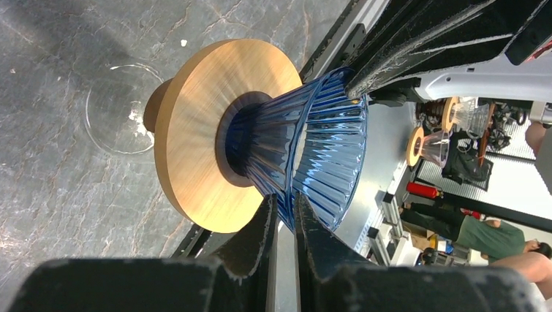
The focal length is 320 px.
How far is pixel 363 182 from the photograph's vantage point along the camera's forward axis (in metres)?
0.741

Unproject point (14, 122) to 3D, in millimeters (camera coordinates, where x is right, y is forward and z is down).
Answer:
(-180, 224, -23)

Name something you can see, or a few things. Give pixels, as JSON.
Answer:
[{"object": "clear glass cup", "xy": [116, 110]}]

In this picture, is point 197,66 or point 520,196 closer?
point 197,66

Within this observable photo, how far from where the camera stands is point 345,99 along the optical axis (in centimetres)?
18.6

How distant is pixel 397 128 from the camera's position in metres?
0.853

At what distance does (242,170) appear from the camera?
190 millimetres

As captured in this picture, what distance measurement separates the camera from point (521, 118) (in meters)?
3.537

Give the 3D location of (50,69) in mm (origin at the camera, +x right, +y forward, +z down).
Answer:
(-162, 232, -62)

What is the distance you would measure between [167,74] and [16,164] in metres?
0.138

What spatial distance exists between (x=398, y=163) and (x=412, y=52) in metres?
0.826

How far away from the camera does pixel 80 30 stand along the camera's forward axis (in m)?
0.241

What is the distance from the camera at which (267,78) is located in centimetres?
19.8

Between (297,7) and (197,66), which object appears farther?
(297,7)

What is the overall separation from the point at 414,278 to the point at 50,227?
0.298 meters

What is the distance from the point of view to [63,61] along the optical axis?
0.238 m

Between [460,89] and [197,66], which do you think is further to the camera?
[460,89]

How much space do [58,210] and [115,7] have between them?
6.63 inches
